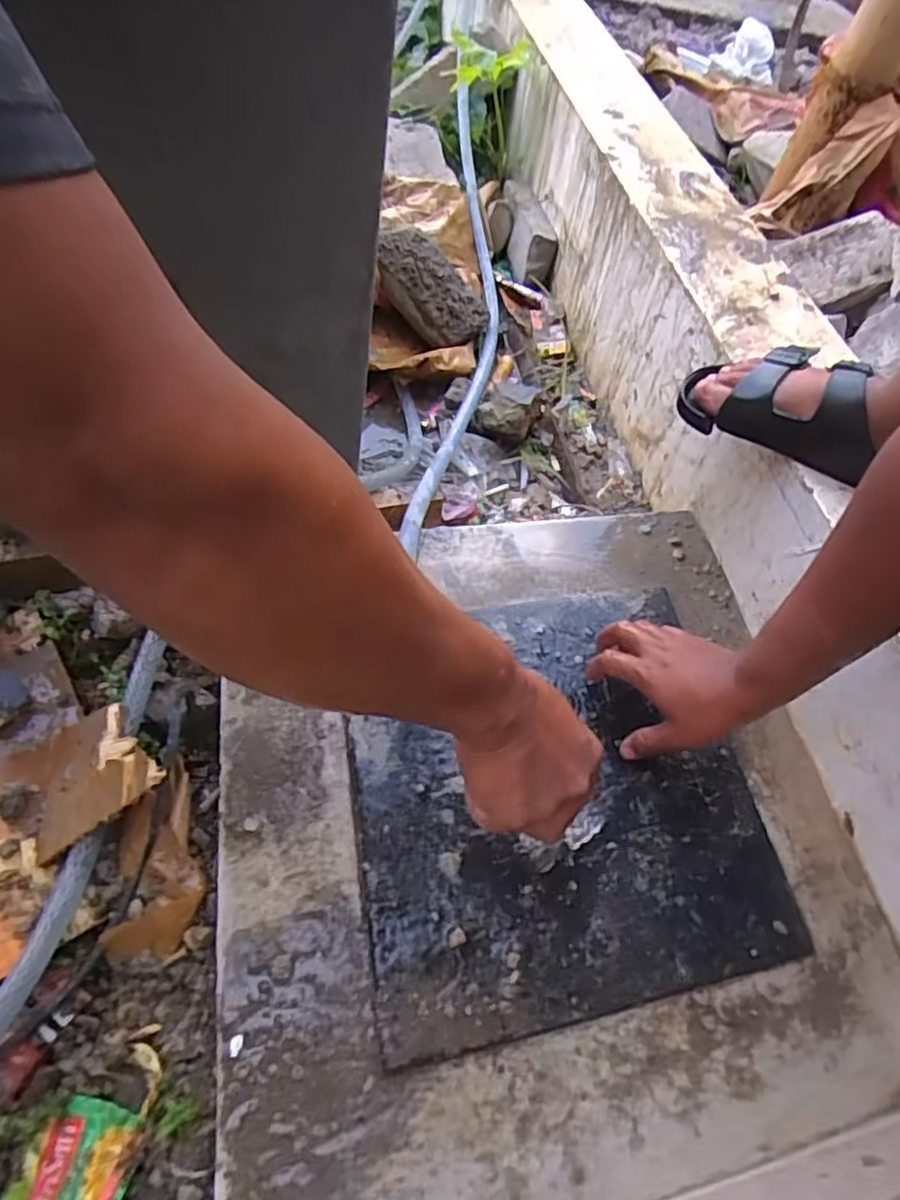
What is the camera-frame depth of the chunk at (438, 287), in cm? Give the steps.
Edges: (378, 235), (481, 335)
Actual size across the line of sight ≈ 20.4 cm
Size in pixels = √((481 − 378)² + (335 − 235)²) = 144 px
Focal length ≈ 650 px
Depth = focal length × actual size ÷ size in pixels = 650 × 20.4 ÷ 144 = 92.1 cm
